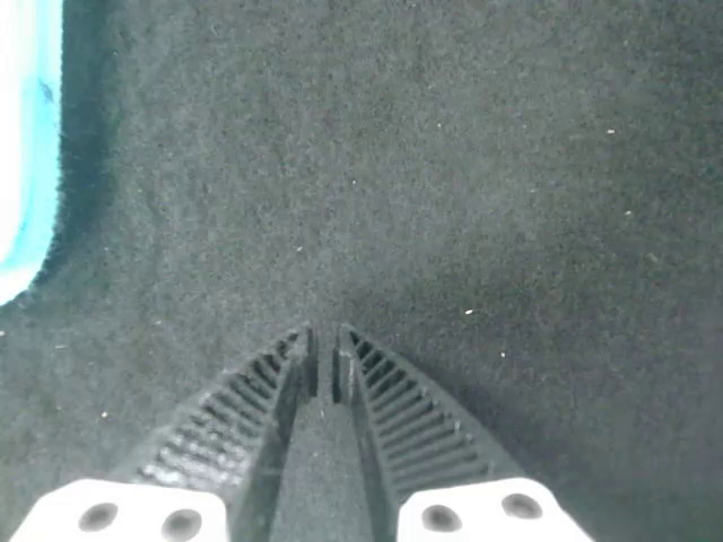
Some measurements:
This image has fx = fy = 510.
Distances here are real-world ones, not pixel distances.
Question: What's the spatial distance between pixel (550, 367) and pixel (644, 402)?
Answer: The straight-line distance between pixel (550, 367) and pixel (644, 402) is 25 millimetres.

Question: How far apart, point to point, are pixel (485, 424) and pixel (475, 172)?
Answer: The segment joining pixel (485, 424) and pixel (475, 172) has a length of 68 millimetres.

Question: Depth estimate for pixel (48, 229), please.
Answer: Along the camera's viewing axis, pixel (48, 229) is 147 millimetres out.

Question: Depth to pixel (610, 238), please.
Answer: The distance between the lens and pixel (610, 238) is 136 millimetres.

